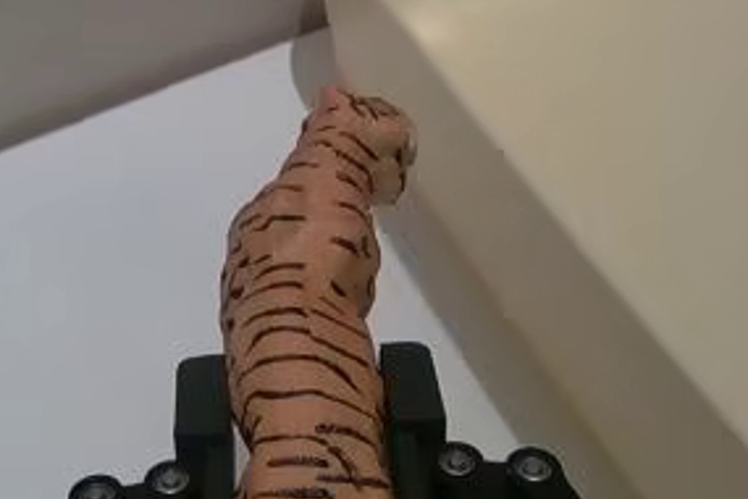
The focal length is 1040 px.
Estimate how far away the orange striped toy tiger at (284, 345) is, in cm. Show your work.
Actual span ~ 2.4 cm
Edges: (225, 344), (377, 348)
Span in pixels = sqrt((377 - 225)**2 + (348 - 344)**2) = 152 px
Depth = focal length * actual span / span in pixels = 1040 * 2.4 / 152 = 16.4 cm
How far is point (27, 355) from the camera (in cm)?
27.7
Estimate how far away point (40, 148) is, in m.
0.330
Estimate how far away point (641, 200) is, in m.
0.284
